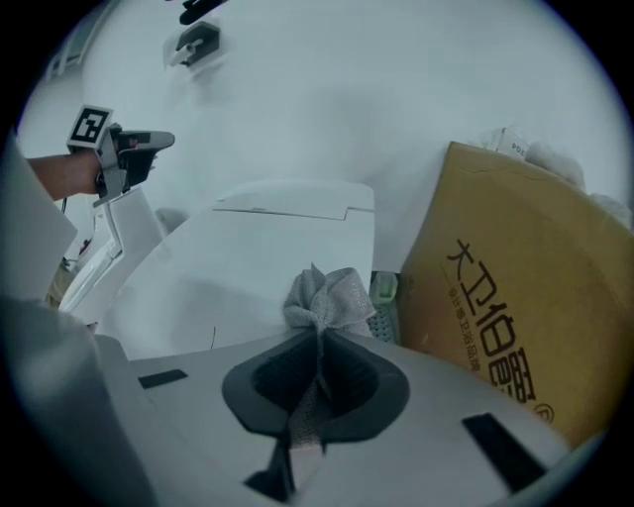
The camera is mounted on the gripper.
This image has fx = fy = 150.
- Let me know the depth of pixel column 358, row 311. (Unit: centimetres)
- 11.9 centimetres.
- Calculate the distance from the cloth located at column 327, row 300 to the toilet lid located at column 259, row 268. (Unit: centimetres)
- 10.0 centimetres.
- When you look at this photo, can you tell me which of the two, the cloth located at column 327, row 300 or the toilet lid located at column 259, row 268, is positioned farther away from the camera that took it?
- The toilet lid.
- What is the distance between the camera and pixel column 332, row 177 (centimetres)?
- 46.7 centimetres.
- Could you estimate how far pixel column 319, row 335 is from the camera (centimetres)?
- 10.0 centimetres.
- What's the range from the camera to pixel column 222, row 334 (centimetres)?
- 11.9 centimetres.
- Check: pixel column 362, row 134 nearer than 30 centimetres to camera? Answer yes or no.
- No.
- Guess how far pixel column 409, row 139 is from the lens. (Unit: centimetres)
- 33.5 centimetres.
